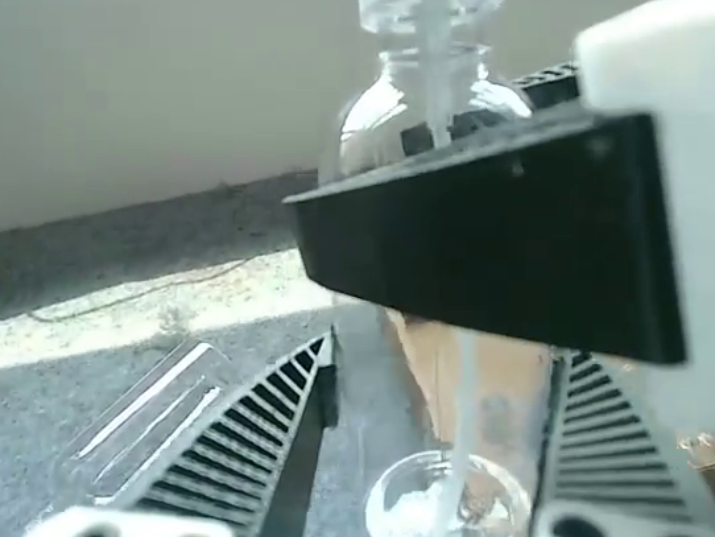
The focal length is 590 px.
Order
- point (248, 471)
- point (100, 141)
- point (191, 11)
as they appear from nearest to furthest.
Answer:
point (248, 471) < point (191, 11) < point (100, 141)

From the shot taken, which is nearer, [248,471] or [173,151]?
[248,471]

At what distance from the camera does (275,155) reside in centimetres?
49.3

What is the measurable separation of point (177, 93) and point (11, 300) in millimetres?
187

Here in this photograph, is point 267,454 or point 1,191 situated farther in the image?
point 1,191

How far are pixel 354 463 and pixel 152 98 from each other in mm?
311

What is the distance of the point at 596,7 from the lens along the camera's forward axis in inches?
19.06

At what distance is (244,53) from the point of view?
44.0 cm

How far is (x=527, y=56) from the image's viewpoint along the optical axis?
0.495 metres

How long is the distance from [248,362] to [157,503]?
26.1cm

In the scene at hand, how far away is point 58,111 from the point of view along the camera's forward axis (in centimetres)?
43.4

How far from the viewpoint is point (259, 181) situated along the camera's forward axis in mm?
493

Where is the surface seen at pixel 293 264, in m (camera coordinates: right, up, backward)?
(-0.043, 0.003, -0.404)

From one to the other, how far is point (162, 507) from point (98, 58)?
0.412 meters

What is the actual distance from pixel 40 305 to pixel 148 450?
16.2 centimetres

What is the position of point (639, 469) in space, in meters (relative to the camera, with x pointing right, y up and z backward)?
(0.039, -0.027, -0.082)

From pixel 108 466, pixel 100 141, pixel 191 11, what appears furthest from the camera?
pixel 100 141

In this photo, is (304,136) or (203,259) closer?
(203,259)

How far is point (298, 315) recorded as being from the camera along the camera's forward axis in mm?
364

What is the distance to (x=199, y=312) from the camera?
1.242ft

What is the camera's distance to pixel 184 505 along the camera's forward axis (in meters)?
0.083

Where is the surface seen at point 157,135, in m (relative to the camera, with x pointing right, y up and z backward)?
(-0.155, 0.103, -0.461)

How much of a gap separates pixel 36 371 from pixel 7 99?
0.199m
